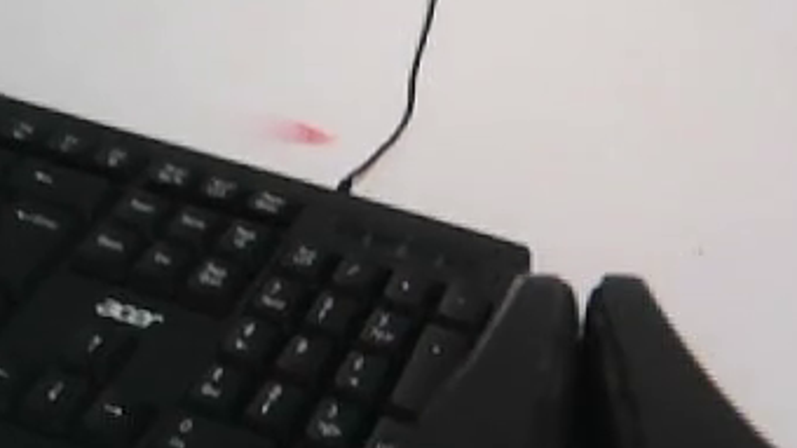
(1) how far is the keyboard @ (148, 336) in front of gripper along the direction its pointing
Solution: About 21.7 centimeters, forward only.
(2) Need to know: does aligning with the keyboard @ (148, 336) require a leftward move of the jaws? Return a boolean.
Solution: true
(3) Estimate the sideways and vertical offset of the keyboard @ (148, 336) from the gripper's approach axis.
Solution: You'd move 13.0 centimeters left and 12.4 centimeters down.
